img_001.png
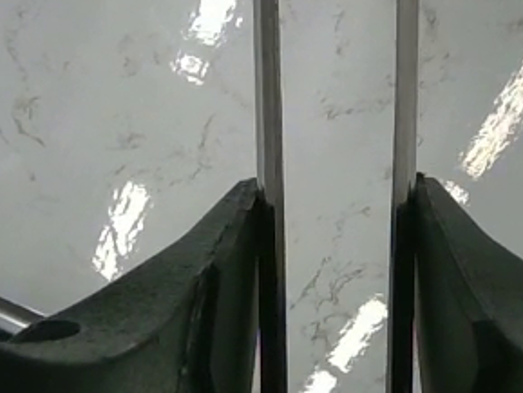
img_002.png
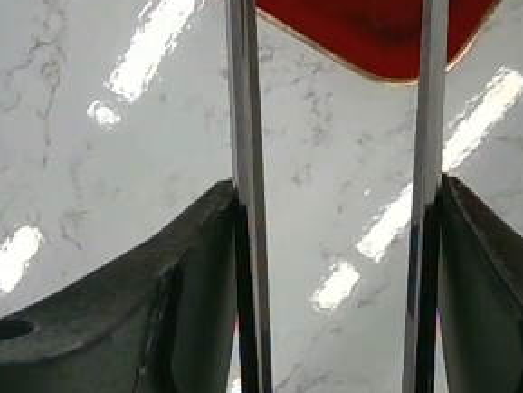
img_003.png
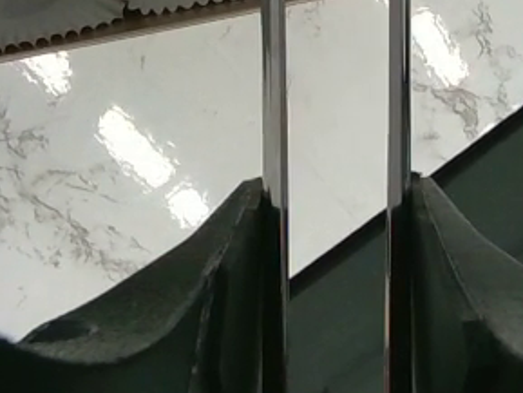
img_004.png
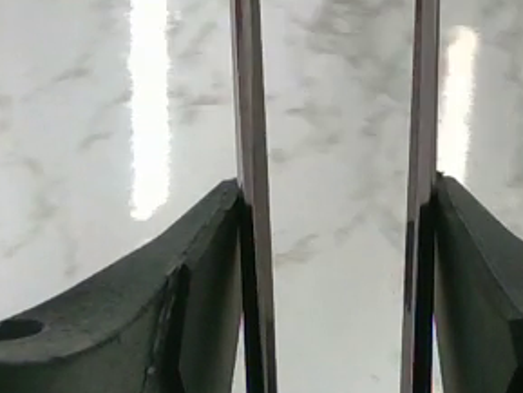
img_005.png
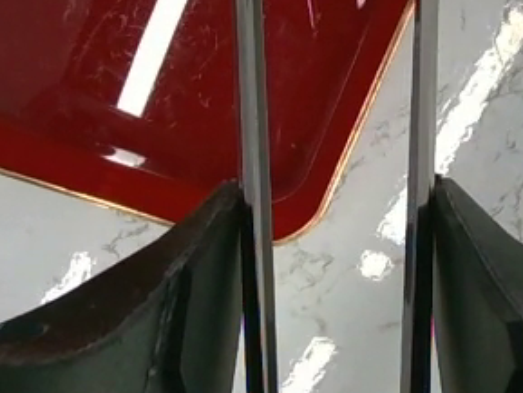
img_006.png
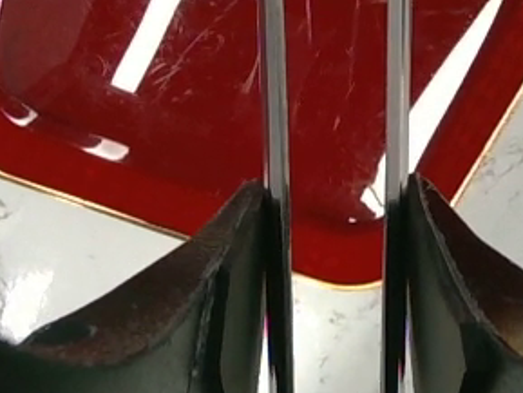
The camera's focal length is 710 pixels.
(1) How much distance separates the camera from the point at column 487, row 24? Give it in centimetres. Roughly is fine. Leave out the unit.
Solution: 21
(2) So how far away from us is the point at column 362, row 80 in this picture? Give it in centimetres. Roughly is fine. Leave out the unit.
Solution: 23
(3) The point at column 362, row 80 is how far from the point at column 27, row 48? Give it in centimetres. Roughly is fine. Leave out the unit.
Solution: 11
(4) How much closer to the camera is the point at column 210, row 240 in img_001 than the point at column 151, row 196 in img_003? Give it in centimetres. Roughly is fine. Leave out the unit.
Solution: 20
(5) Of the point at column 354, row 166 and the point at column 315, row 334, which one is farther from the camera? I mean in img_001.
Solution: point at column 315, row 334
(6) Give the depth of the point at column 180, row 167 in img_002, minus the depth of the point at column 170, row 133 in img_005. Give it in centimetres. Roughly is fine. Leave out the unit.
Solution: 4
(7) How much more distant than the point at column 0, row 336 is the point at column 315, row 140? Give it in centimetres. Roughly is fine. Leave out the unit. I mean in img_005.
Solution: 19
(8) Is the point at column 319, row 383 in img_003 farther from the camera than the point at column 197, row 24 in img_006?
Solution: yes
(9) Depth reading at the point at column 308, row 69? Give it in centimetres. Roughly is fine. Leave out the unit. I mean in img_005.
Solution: 26
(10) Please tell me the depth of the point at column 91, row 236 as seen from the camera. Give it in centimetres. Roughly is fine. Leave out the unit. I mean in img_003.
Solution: 32
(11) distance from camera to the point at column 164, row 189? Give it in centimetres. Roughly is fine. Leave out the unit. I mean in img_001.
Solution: 28
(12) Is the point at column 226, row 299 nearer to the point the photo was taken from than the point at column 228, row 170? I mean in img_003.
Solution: yes
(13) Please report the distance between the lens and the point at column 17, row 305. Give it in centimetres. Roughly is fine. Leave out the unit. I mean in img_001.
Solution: 33
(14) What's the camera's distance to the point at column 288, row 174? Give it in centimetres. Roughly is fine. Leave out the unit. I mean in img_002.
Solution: 31
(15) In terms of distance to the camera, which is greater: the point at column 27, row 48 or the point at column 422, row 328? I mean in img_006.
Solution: point at column 27, row 48
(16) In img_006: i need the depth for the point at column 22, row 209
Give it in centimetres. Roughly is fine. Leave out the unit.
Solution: 27
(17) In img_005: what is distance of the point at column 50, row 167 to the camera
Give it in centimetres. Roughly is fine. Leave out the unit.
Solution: 28
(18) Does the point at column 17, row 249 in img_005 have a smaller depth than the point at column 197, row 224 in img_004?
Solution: no
